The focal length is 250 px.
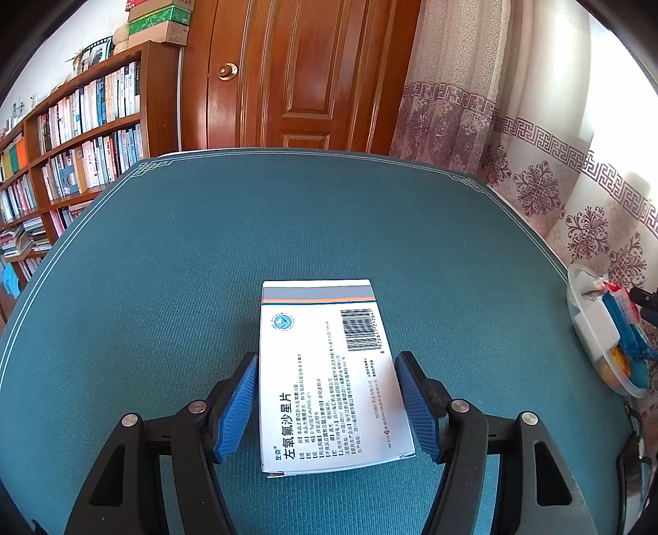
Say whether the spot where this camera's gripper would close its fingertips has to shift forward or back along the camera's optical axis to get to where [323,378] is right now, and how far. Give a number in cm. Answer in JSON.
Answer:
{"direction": "back", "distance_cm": 2.3}

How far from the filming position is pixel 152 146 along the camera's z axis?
1.909ft

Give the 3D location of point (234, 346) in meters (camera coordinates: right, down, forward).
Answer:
(-0.060, 0.036, 0.148)

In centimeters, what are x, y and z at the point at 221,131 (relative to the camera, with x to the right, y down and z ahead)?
(-41.6, -60.2, 76.4)

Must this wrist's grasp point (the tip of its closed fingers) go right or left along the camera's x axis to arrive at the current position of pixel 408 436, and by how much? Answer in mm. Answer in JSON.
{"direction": "right", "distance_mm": 34}

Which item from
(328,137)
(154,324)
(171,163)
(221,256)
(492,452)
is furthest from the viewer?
(328,137)

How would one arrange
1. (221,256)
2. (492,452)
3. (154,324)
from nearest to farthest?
1. (492,452)
2. (154,324)
3. (221,256)

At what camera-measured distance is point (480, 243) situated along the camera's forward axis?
283 millimetres

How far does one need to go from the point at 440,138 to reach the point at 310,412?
634mm

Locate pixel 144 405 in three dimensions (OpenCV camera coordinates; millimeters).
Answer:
(-109, 68, 107)

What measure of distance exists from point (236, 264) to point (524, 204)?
2.024 ft

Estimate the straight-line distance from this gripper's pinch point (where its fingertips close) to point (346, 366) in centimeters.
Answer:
1.8

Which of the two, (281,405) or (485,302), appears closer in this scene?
(281,405)

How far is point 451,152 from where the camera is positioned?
0.512 metres

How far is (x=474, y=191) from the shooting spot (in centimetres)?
42.7

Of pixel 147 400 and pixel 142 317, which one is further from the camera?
pixel 142 317

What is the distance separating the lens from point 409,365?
104mm

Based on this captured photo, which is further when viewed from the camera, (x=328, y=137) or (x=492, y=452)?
(x=328, y=137)

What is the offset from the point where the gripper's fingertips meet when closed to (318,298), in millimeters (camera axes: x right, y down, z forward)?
(-6, -30, 5)

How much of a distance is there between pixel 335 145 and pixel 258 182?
0.709 meters

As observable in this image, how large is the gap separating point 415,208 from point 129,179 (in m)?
0.473

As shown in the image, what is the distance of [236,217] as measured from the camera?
246 mm

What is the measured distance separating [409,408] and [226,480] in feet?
0.316

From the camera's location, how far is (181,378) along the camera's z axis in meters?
0.125

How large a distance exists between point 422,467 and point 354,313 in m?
0.097

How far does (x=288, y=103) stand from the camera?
733mm

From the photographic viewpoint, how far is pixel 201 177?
12.29 inches
